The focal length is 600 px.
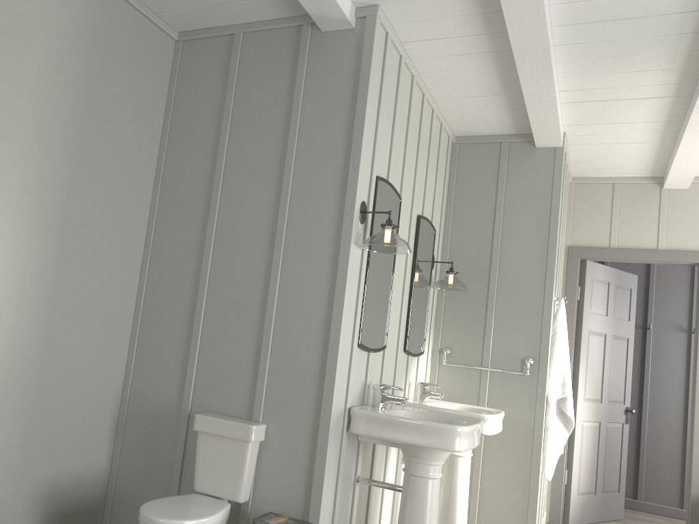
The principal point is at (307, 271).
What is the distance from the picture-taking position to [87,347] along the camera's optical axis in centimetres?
290

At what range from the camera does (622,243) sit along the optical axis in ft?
15.7

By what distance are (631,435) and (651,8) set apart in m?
4.36

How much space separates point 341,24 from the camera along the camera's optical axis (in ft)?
9.42

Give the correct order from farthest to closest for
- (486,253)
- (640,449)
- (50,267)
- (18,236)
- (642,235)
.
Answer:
(640,449) → (642,235) → (486,253) → (50,267) → (18,236)

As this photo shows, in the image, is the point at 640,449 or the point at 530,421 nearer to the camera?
the point at 530,421

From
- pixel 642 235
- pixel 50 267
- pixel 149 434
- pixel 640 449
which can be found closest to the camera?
pixel 50 267

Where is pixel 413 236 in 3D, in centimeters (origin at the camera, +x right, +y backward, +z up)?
(64, -364, 21)

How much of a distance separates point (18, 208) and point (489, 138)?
316 centimetres

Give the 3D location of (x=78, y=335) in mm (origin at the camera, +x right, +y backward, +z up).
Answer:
(-1081, -2846, -302)

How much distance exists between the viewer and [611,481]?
504cm

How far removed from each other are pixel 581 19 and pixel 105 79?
224 cm

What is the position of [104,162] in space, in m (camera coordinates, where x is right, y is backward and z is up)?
(-0.98, -2.93, 0.53)

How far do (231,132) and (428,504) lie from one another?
204 cm

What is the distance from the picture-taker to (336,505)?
2.73m

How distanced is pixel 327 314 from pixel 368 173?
712 mm

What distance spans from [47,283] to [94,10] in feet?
4.23

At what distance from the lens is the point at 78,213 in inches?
110

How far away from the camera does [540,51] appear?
9.50ft

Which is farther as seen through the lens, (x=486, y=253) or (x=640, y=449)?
(x=640, y=449)

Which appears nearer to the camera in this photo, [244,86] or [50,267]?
[50,267]

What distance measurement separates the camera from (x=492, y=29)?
294cm

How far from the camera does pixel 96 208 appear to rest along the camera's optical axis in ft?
9.52
